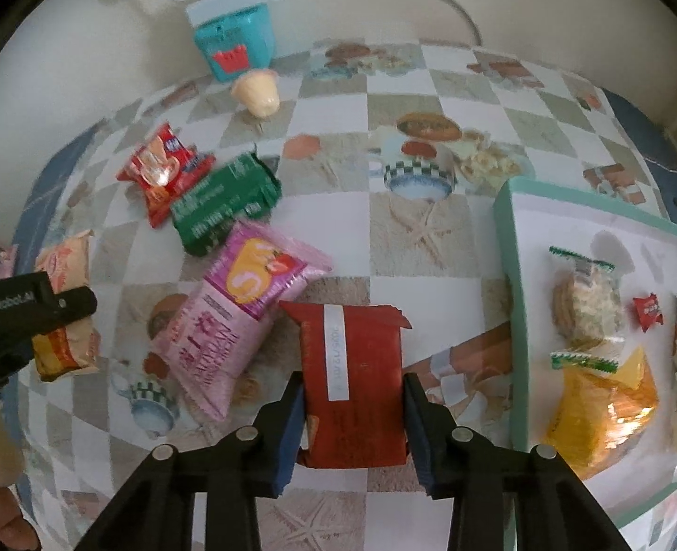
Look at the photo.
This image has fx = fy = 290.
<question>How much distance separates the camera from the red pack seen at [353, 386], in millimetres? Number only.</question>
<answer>104</answer>
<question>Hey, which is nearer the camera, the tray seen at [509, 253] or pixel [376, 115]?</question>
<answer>tray seen at [509, 253]</answer>
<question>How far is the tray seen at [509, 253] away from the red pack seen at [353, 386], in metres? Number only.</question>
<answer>0.115</answer>
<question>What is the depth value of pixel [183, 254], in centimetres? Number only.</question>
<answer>19.0</answer>
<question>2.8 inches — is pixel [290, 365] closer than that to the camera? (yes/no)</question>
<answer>no</answer>
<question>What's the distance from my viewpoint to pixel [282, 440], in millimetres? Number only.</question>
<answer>70</answer>
